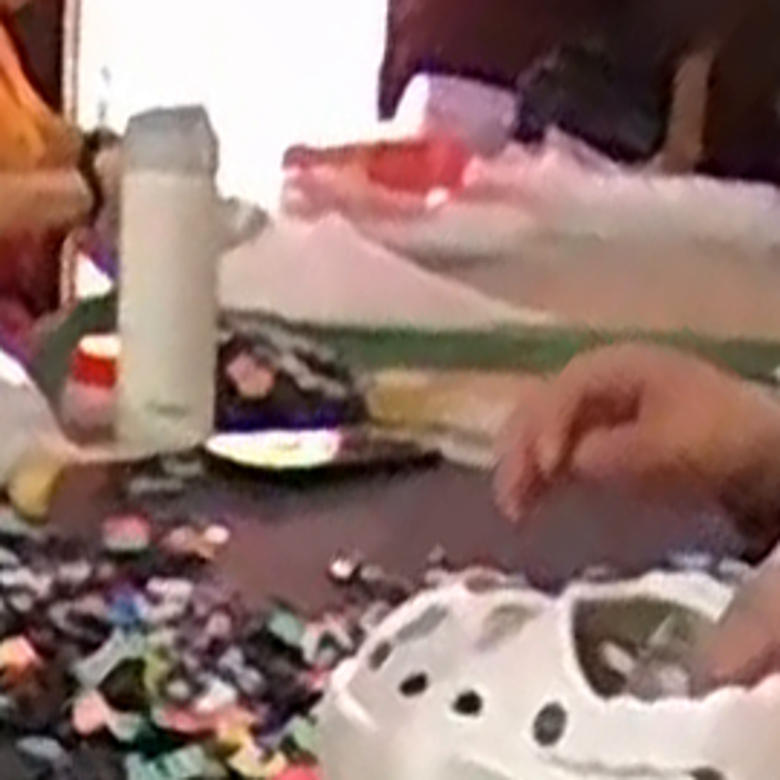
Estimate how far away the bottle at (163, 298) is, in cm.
156.6
